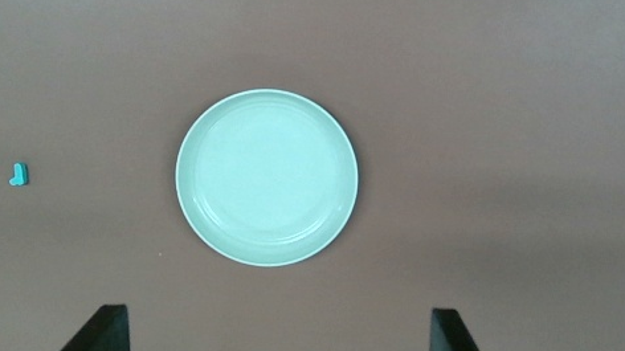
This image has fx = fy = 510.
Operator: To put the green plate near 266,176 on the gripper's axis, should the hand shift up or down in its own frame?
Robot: Down
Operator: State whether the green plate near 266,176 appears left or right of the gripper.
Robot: Left
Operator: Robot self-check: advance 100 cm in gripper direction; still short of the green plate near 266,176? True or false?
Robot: False
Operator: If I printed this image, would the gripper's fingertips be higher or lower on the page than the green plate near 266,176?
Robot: Lower
